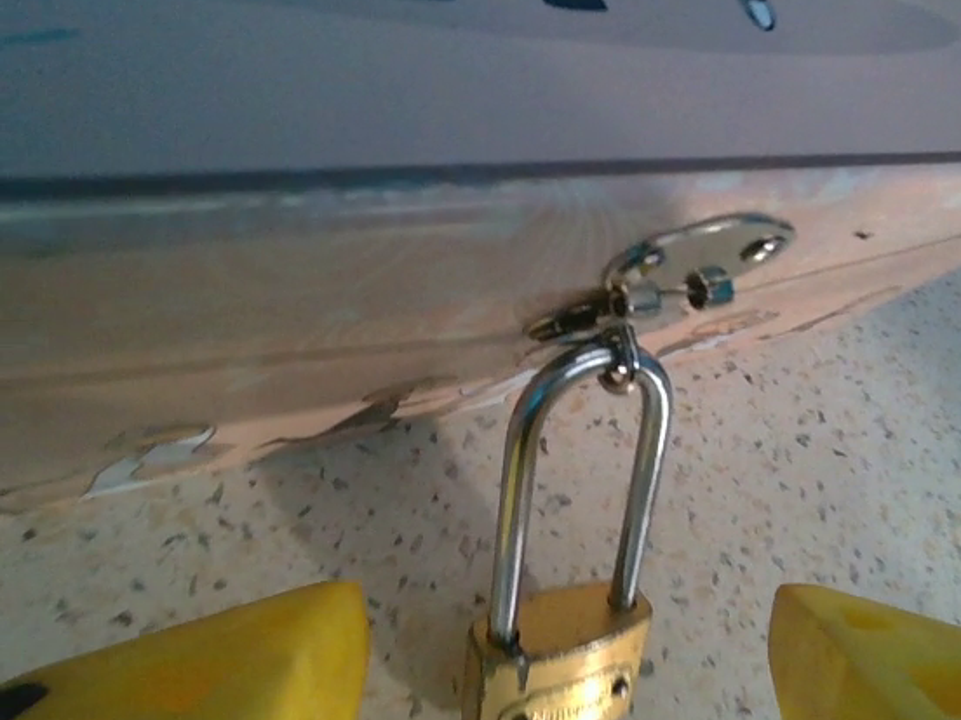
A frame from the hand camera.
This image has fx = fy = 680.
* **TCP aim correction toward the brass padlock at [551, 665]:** Left 2 mm, down 12 mm.
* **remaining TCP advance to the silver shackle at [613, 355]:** 8 mm.
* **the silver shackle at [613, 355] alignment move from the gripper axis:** Right 6 mm, up 37 mm.
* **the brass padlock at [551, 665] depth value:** 100 mm.
